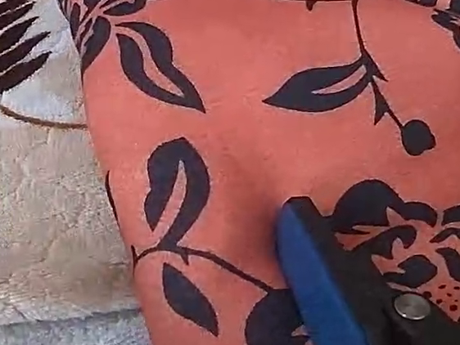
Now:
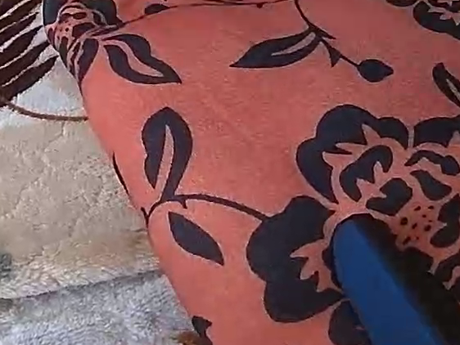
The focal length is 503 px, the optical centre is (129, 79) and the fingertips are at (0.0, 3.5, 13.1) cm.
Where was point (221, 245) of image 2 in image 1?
[218, 314]
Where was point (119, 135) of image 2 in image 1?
[120, 156]
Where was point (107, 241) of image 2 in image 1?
[83, 274]
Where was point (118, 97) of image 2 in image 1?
[125, 109]
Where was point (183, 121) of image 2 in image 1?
[200, 160]
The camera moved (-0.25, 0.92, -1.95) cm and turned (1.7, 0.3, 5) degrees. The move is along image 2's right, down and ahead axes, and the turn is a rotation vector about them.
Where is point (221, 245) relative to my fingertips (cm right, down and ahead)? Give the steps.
In image 1: (218, 314)
Lens distortion: too large to triangulate
Depth by eye ≈ 11.7 cm
Right of the camera ≈ 2.3 cm
Down from the camera ≈ 4.1 cm
Offset = (right, down, depth) - fingertips = (2.3, 4.1, 11.7) - (0.0, 3.5, 13.1) = (2.3, 0.6, -1.4) cm
Between the fingers? maybe
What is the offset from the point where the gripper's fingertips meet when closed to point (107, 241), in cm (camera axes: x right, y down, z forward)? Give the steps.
In image 1: (83, 274)
Lens distortion: large, but it has little effect on this depth
Corrected for the turn = (83, 274) rotated by (-1.7, -0.3, -5) degrees = (98, 295)
Parallax in y = 295 - 241 = 54 px
Pixels from centre = 295 - 79 = 216 px
Depth = (focal length * move down - pixels from centre * move ahead) / parallax = (503 * 0.92 - 216 * (-1.95)) / 54 = (462.76 - (-421.2)) / 54 = 883.96 / 54 = 16.4 cm
Right of the camera ≈ -0.7 cm
Down from the camera ≈ 5.5 cm
Offset = (right, down, depth) - fingertips = (-0.7, 5.5, 16.4) - (0.0, 3.5, 13.1) = (-0.7, 2.0, 3.3) cm
Between the fingers? no
